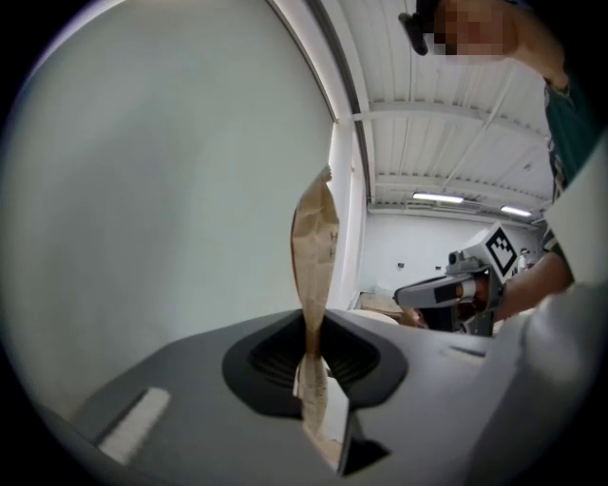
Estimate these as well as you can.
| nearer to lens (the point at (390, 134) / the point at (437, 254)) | the point at (390, 134) |
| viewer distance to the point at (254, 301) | 0.5 meters |
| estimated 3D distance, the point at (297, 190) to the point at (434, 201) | 4.2 meters |
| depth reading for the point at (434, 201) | 3.0 meters |
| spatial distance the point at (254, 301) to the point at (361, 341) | 0.5 meters |
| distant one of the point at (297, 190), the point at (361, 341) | the point at (297, 190) |
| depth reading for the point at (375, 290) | 3.7 meters |
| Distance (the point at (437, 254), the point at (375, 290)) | 2.2 meters |
